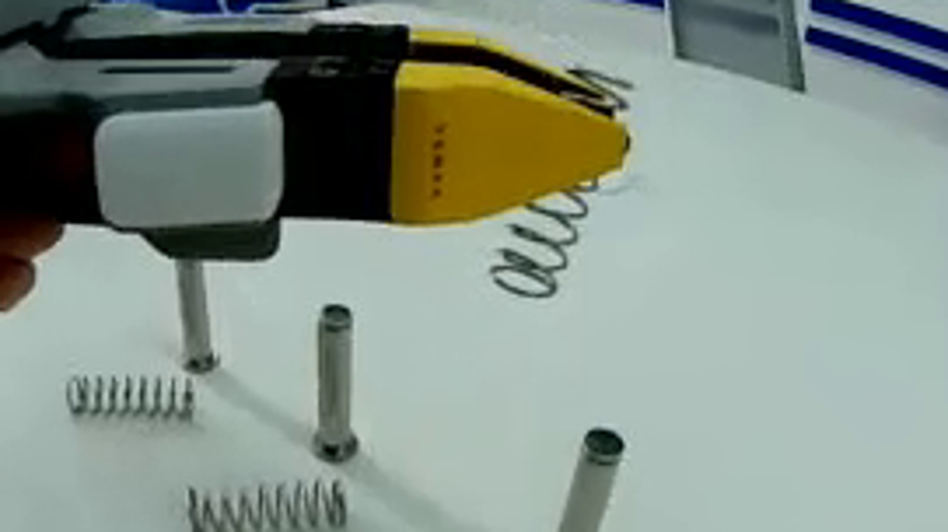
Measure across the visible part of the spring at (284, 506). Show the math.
Physical span ≈ 5.2 cm
Endpoints: (187, 511), (344, 504)
Span in pixels = √((344 - 187)² + (511 - 504)²) = 157 px
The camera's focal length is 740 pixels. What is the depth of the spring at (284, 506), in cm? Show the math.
Distance from the camera = focal length × physical span / span in pixels = 740 × 5.2 / 157 = 24.5 cm
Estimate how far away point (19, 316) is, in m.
0.34
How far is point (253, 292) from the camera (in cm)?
36.6
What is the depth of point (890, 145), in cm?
71.0
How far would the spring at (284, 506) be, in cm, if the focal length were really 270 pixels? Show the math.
Distance from the camera = focal length × physical span / span in pixels = 270 × 5.2 / 157 = 8.9 cm
